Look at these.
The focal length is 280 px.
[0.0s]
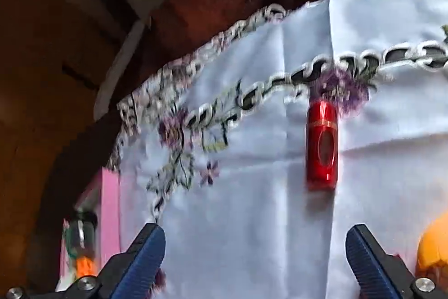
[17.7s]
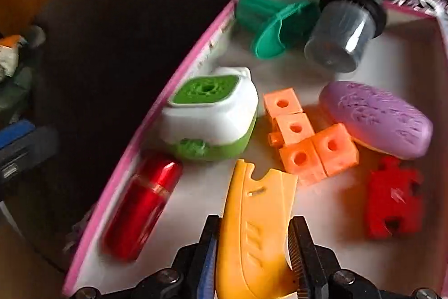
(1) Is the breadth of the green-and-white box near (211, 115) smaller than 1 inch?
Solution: No
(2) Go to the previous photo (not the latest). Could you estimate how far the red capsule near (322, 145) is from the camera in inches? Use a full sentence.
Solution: The distance from the camera to the red capsule near (322, 145) is 8.2 inches.
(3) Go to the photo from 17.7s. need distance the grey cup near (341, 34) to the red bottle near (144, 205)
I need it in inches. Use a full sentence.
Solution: In the real scene, the grey cup near (341, 34) and the red bottle near (144, 205) are separated by 6.6 inches, point to point.
